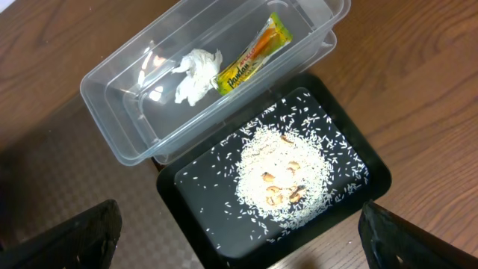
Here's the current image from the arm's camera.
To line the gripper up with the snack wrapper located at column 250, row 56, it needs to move 0.018 m right.
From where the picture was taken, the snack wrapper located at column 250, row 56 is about 0.345 m away.
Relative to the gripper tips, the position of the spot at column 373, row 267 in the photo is lower.
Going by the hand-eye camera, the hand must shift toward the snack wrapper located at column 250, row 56 up.
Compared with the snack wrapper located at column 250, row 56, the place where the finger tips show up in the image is lower.
